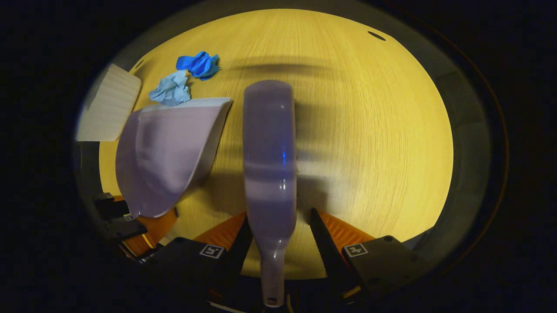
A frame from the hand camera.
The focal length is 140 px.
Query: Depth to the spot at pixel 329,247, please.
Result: Depth: 7.0cm.
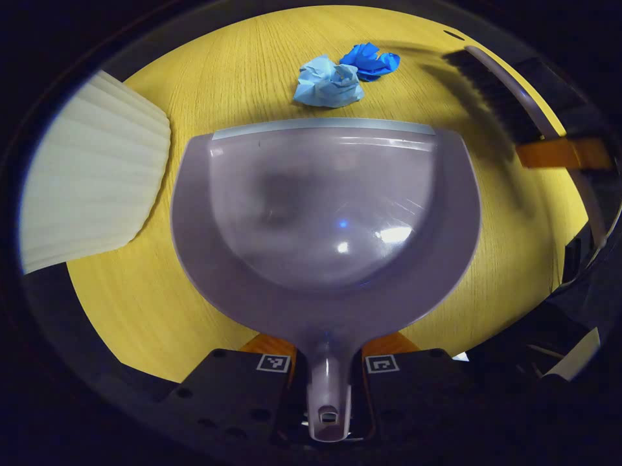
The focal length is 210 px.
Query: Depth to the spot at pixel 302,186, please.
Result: Depth: 14.7cm.
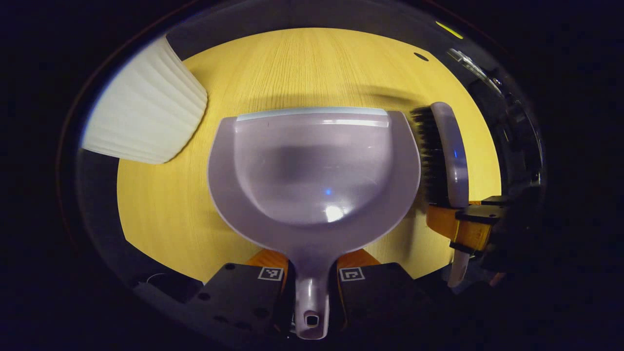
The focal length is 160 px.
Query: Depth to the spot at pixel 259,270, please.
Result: Depth: 7.3cm.
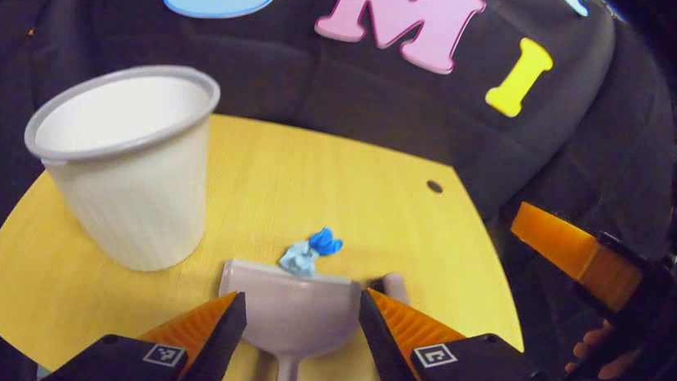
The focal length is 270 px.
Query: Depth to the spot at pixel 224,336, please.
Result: Depth: 9.5cm.
